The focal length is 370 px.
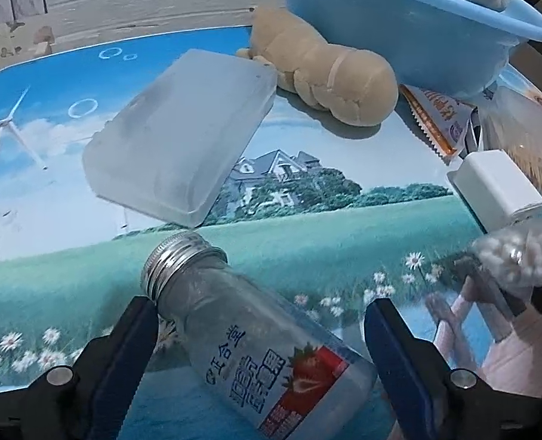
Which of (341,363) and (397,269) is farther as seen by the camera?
(397,269)

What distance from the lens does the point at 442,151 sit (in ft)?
0.693

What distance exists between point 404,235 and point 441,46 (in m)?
0.122

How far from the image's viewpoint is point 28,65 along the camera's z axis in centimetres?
24.6

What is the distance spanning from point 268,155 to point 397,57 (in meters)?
0.108

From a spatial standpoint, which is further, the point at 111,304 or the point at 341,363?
the point at 111,304

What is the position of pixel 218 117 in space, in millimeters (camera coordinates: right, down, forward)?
(-25, -49, 169)

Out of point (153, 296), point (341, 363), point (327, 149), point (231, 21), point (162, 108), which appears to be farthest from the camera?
point (231, 21)

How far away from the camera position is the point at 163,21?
67.3 cm

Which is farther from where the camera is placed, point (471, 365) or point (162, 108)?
point (162, 108)

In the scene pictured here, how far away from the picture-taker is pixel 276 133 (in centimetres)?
20.8

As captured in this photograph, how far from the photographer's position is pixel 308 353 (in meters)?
0.092

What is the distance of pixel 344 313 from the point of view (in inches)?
5.65

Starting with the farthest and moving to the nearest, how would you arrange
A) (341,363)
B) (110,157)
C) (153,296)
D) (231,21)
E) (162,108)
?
1. (231,21)
2. (162,108)
3. (110,157)
4. (153,296)
5. (341,363)

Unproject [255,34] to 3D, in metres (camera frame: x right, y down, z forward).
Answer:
(-0.009, -0.120, 0.216)

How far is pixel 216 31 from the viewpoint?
293mm

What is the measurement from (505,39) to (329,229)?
0.169 m

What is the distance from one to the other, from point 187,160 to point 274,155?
0.196ft

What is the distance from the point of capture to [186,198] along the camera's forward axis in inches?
5.71

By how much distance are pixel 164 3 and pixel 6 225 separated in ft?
2.204

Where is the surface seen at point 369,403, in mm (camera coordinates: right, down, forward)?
(37, 68, 121)

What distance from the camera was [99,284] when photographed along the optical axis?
0.139 m

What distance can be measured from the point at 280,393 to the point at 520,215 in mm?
155
